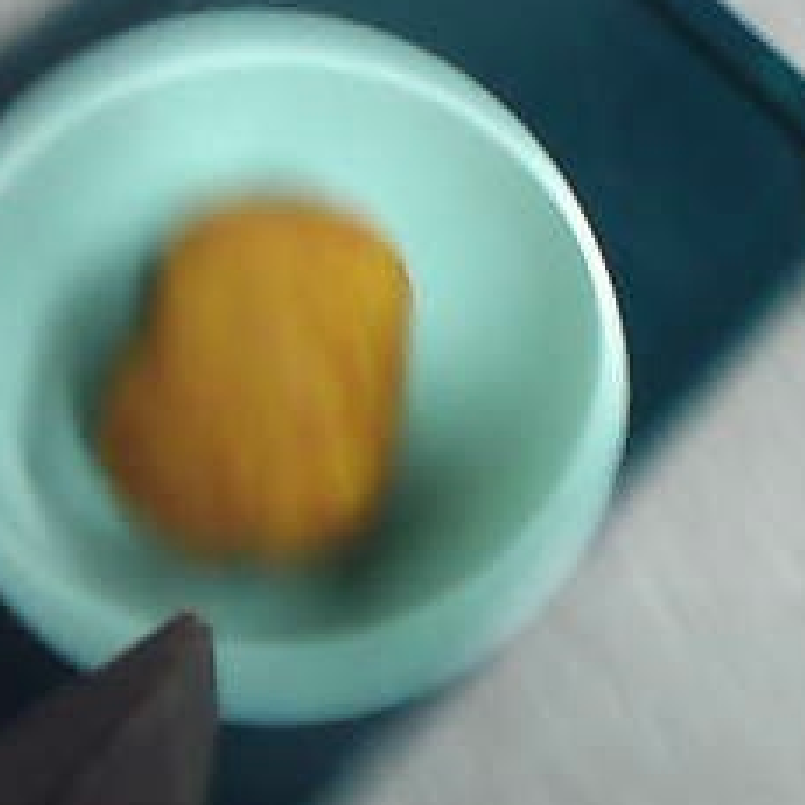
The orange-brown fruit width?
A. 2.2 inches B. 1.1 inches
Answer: A.
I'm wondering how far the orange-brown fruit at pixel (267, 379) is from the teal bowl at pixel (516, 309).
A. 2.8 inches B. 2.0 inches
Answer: B.
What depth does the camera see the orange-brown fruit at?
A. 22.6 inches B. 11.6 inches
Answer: B.
